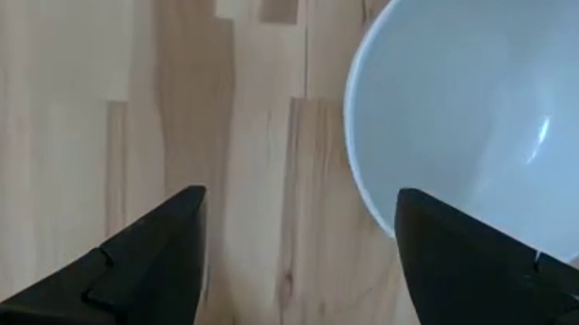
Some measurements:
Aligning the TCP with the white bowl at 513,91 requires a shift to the right.
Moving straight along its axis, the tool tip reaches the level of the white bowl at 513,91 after 15.5 centimetres.
